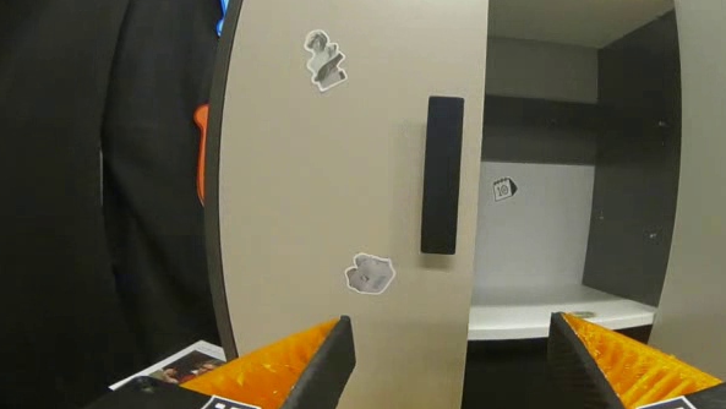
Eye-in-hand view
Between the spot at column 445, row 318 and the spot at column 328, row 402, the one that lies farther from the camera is the spot at column 445, row 318.
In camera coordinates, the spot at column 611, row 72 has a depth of 51 centimeters.
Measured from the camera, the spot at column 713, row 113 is 26 centimeters away.
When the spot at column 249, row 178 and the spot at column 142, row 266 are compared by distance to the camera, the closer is the spot at column 249, row 178.
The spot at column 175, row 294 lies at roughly 82 centimeters from the camera.
